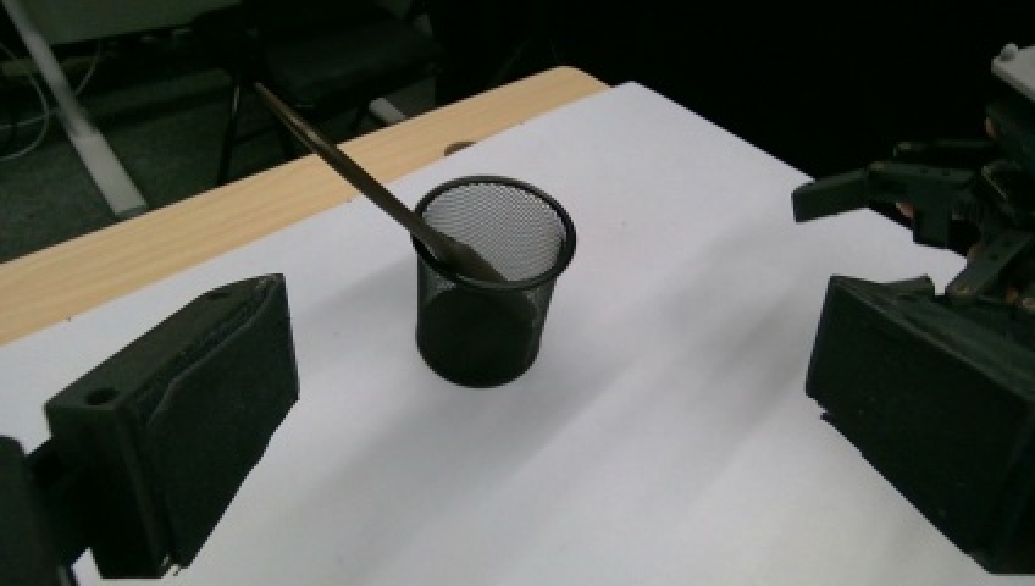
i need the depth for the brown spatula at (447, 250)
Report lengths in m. approx. 0.248 meters
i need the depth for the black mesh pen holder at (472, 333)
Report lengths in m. approx. 0.293 meters
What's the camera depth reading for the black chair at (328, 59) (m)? approx. 1.003 meters
